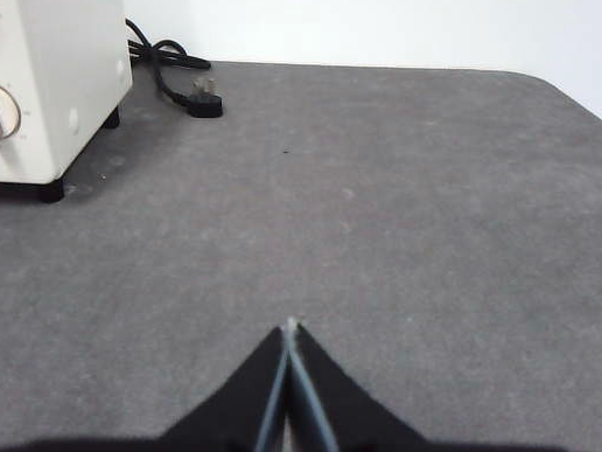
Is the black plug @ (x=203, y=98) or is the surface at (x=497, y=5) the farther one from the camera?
the surface at (x=497, y=5)

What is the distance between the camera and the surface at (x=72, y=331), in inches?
11.2in

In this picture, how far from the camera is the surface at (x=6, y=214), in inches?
14.6in

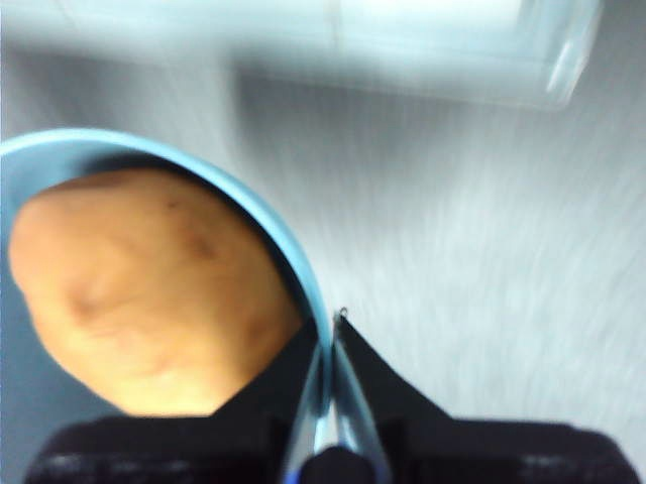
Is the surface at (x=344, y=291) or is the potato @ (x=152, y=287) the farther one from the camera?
the surface at (x=344, y=291)

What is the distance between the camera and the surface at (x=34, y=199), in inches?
4.9in

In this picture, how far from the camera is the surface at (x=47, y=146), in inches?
4.9in

